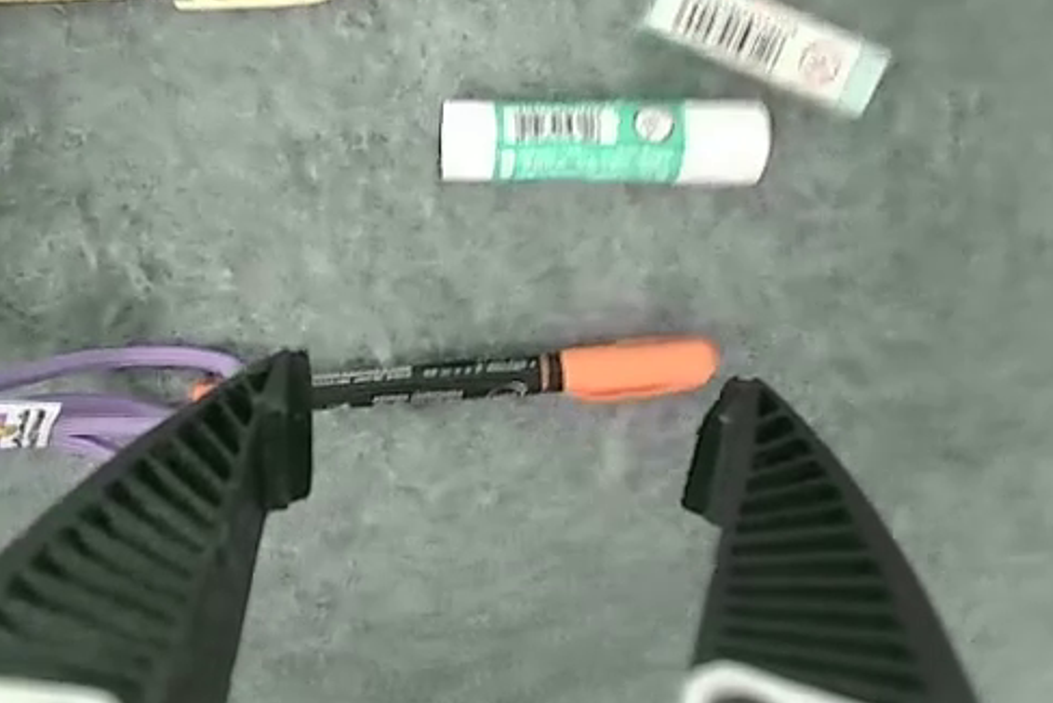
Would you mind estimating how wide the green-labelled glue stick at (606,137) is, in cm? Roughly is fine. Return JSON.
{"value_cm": 2}
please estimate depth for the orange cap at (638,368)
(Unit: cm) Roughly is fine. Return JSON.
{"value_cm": 26}
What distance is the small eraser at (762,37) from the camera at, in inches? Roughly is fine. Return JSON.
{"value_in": 10}
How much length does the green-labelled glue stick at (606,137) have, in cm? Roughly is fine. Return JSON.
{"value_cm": 8}
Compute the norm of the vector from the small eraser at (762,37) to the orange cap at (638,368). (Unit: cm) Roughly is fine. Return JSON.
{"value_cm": 9}
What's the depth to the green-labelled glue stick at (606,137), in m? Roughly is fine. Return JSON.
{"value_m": 0.24}
